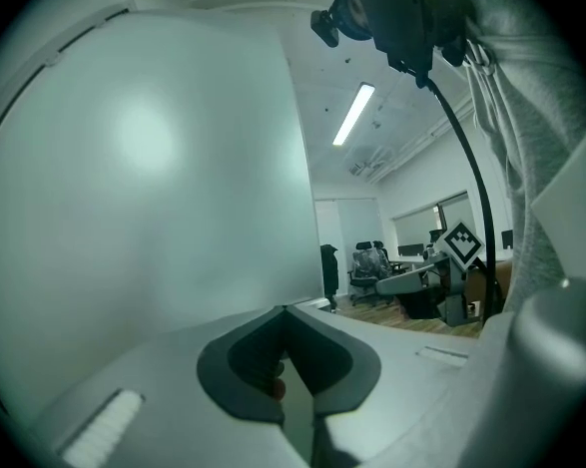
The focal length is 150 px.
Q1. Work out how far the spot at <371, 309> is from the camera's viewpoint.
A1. about 2.18 m

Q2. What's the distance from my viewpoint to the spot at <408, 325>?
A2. about 1.46 m

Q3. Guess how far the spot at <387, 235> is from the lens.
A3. about 3.39 m

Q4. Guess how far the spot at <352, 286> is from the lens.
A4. about 2.76 m

